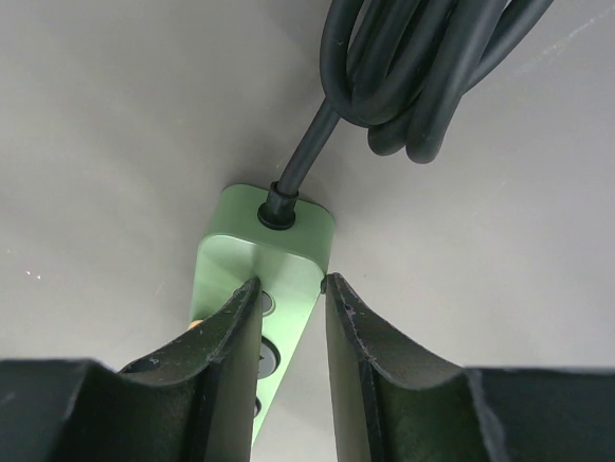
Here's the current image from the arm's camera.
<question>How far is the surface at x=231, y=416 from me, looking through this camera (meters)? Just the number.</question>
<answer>0.075</answer>
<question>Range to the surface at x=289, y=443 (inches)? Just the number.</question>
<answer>11.6</answer>
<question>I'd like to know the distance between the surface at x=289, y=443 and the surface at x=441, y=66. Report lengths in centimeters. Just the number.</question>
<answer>28.6</answer>
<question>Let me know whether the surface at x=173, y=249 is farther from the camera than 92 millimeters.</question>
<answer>Yes</answer>
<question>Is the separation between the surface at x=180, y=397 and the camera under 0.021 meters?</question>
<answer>No</answer>
